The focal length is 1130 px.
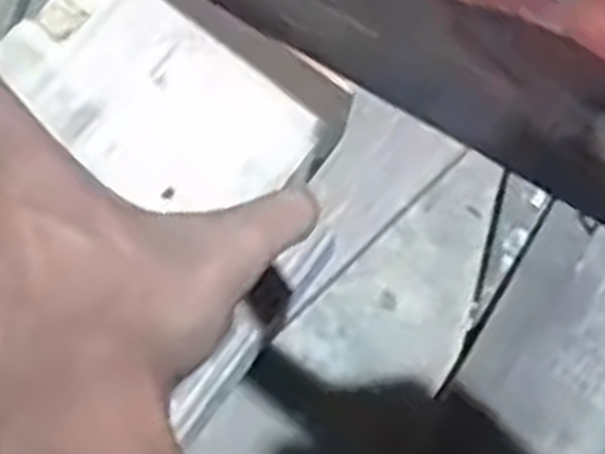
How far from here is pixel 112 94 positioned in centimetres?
44.9

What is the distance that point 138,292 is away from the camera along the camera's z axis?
1.247 ft

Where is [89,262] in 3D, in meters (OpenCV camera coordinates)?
(-0.071, 0.012, 0.383)

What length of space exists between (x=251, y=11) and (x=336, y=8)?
6.1cm

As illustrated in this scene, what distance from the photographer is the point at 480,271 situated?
2.309 feet

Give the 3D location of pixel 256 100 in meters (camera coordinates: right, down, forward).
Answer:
(-0.018, -0.050, 0.447)

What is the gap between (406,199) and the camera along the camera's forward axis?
0.69 meters

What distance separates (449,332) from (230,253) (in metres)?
0.33

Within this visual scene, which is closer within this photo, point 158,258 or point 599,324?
point 158,258

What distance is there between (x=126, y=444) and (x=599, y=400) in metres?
0.40

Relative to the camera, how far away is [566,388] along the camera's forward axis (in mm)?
655

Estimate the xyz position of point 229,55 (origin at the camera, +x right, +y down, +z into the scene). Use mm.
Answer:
(-30, -69, 453)

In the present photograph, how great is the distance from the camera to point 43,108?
44.7cm

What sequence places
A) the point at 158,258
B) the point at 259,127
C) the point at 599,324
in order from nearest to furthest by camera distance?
the point at 158,258
the point at 259,127
the point at 599,324

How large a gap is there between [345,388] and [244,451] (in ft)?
0.23

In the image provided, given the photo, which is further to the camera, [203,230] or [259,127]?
[259,127]

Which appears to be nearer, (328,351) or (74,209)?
(74,209)

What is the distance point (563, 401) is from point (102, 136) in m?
0.34

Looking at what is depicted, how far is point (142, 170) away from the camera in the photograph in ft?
1.43

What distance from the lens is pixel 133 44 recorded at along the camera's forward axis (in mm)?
457

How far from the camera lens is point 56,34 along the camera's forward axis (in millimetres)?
463

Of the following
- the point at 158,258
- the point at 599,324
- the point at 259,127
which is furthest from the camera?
the point at 599,324
